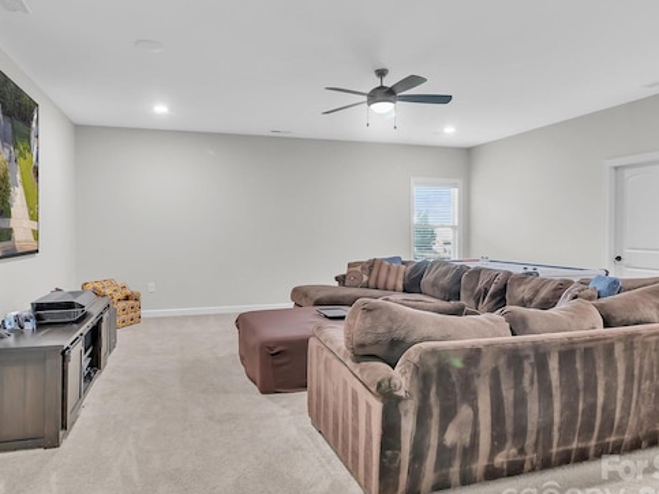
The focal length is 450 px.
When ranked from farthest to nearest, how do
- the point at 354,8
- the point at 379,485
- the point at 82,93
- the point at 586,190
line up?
the point at 586,190 > the point at 82,93 > the point at 354,8 > the point at 379,485

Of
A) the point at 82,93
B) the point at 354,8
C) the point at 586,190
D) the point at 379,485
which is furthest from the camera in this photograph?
the point at 586,190

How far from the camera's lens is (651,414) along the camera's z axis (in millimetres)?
2333

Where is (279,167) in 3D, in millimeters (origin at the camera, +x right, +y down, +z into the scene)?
(-745, -1161, 6456)

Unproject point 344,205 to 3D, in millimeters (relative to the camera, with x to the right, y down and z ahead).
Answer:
(215, -636, 6826)

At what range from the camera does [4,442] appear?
2269mm

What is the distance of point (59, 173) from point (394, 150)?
184 inches

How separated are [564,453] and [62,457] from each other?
2.48 m

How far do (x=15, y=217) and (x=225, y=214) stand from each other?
9.82 ft

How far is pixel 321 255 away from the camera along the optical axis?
265 inches

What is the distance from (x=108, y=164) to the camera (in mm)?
5657

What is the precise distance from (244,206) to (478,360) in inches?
191

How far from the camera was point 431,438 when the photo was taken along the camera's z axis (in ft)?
6.14

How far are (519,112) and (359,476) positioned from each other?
15.3ft

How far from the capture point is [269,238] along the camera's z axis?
6.43 m

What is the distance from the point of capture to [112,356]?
158 inches

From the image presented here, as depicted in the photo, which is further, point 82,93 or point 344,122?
point 344,122

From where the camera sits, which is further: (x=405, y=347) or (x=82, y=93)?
(x=82, y=93)

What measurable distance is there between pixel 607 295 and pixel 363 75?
8.29 feet

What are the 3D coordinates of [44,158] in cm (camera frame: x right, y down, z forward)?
(-281, -87, 424)

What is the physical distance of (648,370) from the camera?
7.41 feet

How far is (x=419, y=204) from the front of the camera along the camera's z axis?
7.32 m

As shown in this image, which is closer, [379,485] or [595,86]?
[379,485]
